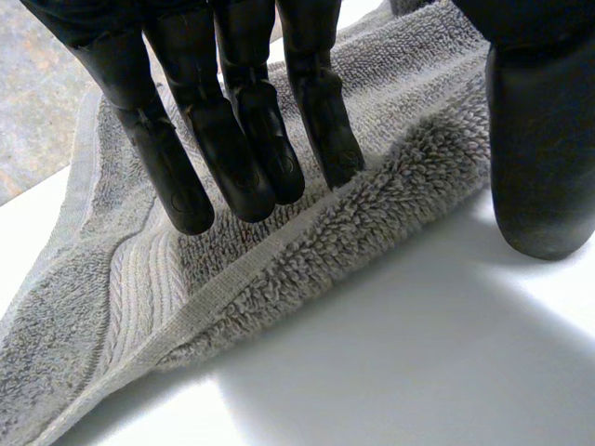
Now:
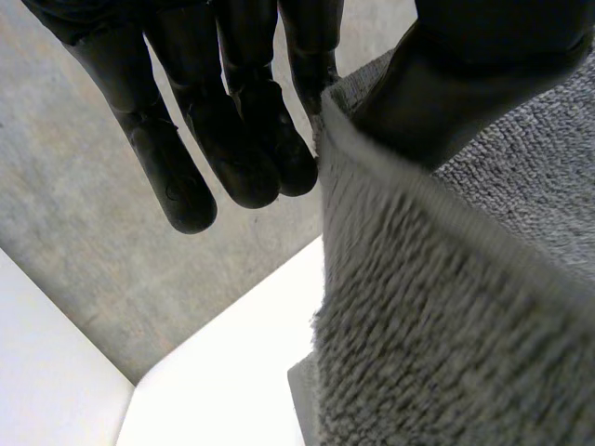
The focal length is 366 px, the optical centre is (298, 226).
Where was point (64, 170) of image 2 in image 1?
out of view
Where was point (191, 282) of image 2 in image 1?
[40, 119]
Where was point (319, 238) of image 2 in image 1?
hidden
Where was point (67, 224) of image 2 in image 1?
out of view
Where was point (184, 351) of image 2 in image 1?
[30, 194]
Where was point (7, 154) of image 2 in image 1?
out of view
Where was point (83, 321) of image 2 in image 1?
out of view
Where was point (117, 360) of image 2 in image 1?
out of view
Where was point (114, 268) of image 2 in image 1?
out of view
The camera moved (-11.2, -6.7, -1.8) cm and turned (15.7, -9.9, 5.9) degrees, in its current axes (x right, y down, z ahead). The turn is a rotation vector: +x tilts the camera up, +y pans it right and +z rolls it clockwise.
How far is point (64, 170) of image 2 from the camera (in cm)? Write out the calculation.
Match in image 1: out of view, so can't triangulate
Depth ~ 60.0 cm
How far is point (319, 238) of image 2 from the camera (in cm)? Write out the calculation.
Match in image 1: hidden, so can't triangulate
Depth ~ 70.7 cm
